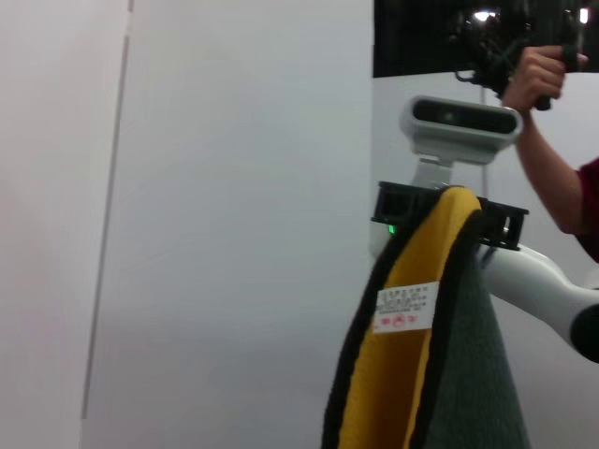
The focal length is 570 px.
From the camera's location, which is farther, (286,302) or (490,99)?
(490,99)

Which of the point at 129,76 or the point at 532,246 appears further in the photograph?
the point at 532,246

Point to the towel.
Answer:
(402, 374)

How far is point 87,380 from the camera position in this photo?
2.669ft

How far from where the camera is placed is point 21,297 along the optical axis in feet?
2.185

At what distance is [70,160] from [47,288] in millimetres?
177

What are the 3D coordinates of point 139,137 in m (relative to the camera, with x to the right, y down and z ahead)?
(-0.242, -0.143, 0.904)

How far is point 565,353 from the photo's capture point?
1371 mm

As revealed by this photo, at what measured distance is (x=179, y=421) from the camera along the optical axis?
31.63 inches

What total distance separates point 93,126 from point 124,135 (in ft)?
0.233

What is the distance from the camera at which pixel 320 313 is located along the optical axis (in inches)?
32.76

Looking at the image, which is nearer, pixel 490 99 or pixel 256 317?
pixel 256 317

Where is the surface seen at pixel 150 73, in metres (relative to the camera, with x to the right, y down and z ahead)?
(-0.231, -0.249, 0.928)

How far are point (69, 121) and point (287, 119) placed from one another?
1.051ft

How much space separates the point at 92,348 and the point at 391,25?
4.246m

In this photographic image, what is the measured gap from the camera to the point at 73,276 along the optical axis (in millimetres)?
784

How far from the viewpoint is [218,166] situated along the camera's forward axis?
0.889 metres

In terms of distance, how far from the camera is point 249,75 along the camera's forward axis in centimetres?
92.1
